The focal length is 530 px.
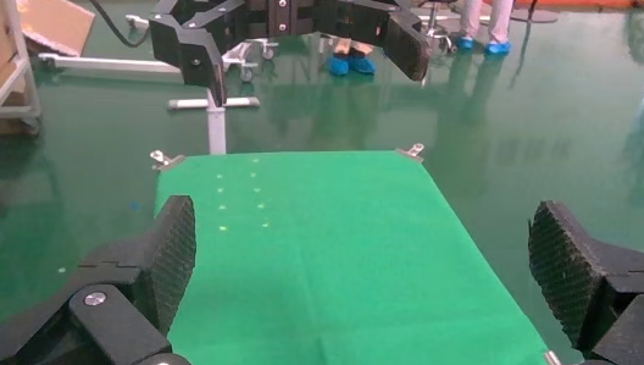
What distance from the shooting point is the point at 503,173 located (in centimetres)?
255.8

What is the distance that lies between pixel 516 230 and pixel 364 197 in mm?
1316

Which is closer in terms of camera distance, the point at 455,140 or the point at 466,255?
the point at 466,255

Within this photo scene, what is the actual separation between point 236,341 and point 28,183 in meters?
1.74

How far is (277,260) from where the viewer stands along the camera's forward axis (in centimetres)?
93.0

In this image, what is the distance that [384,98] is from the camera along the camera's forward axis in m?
3.25

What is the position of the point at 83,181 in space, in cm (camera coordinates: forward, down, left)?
(217.0, -0.5, 96.5)

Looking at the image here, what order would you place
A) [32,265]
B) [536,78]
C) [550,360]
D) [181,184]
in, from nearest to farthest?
[550,360] → [181,184] → [32,265] → [536,78]

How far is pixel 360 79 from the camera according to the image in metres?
3.49

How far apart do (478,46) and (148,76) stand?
2451 mm

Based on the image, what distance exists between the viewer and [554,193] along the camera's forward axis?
2.43m

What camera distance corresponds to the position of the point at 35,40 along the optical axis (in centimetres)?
308.1

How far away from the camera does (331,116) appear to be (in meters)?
3.04

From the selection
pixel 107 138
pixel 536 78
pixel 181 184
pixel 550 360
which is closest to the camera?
pixel 550 360

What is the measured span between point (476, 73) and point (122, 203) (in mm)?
2529

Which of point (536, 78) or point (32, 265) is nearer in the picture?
point (32, 265)

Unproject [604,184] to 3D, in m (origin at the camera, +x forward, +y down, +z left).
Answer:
(2.500, 0.012, -1.348)

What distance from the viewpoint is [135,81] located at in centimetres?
307.9

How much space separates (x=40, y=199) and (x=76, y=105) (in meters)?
0.88

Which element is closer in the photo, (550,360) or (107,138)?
(550,360)

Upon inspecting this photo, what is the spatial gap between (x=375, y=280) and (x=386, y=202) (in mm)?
237

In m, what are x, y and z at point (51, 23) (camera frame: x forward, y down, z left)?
(3.235, -0.959, 1.632)

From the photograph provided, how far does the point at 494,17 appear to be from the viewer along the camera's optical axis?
12.595 feet
